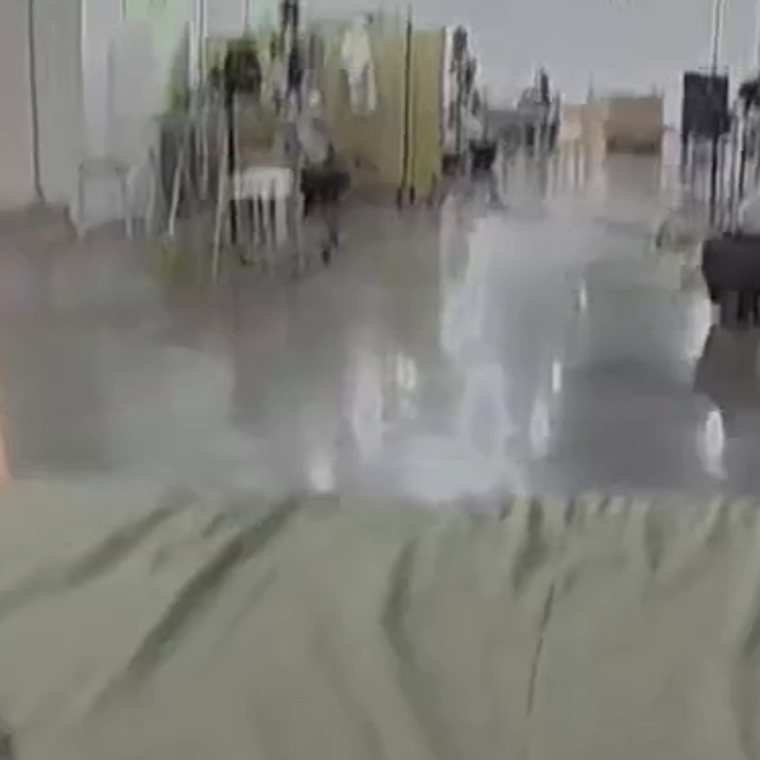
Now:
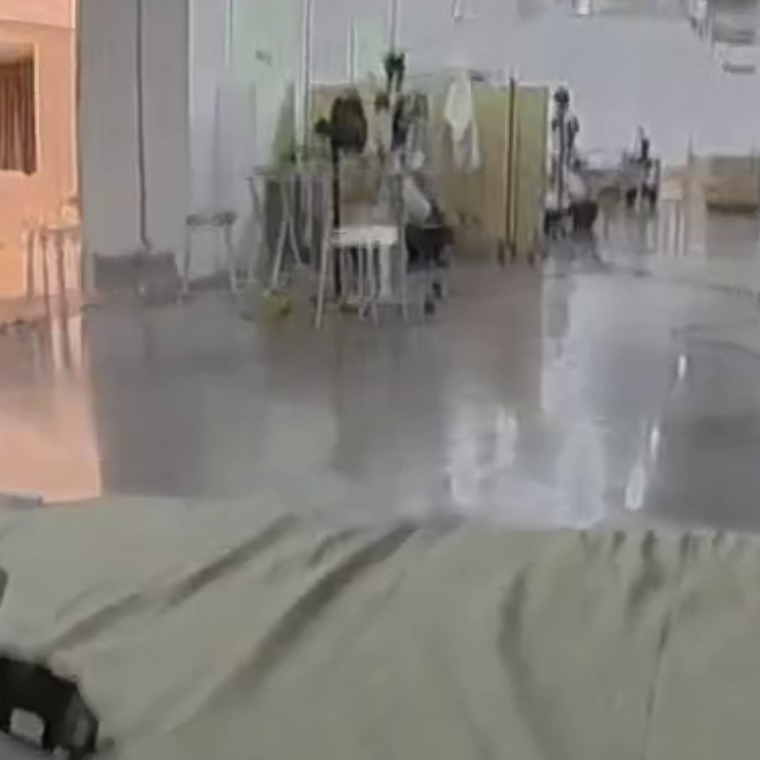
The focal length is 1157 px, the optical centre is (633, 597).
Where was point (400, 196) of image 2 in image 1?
[296, 141]
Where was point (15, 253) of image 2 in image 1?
out of view
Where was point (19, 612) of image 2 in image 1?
out of view
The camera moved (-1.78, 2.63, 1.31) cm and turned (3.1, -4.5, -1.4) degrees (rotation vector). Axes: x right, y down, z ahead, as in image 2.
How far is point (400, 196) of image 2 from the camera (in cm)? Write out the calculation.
In image 1: (296, 141)
Lens distortion: too large to triangulate
Estimated depth: about 615.8 cm
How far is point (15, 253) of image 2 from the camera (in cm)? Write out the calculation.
In image 1: out of view, so can't triangulate
Estimated depth: about 629.0 cm
